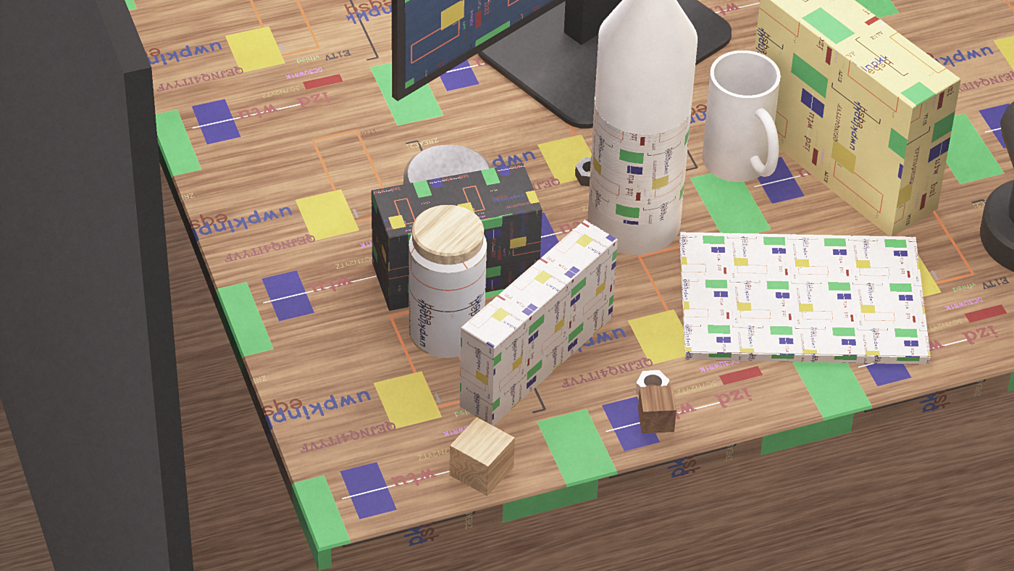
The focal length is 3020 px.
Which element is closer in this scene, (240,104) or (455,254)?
(455,254)

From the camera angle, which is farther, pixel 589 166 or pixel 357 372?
pixel 589 166

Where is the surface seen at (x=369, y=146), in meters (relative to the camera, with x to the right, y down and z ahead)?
(-0.132, -0.134, 2.915)

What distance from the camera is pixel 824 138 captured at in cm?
285.6

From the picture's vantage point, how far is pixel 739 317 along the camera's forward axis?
275.8cm

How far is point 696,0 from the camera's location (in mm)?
3058

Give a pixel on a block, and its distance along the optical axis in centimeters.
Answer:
[657, 409], 265.4 centimeters

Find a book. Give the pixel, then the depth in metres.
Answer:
(802, 298), 2.776 metres

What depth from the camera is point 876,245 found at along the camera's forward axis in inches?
111.24

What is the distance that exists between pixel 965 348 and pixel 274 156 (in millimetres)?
683

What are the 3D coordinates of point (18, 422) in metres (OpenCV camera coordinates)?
(-0.584, 0.163, 3.614)

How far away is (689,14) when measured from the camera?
304.4cm

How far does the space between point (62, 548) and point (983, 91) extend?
3.870 ft

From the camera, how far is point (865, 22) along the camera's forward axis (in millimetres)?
2803

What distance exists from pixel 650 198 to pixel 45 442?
89.1cm

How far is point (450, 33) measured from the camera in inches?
111.01

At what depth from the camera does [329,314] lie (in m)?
2.762

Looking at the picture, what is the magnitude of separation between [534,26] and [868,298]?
0.476 meters

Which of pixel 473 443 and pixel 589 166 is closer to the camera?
pixel 473 443
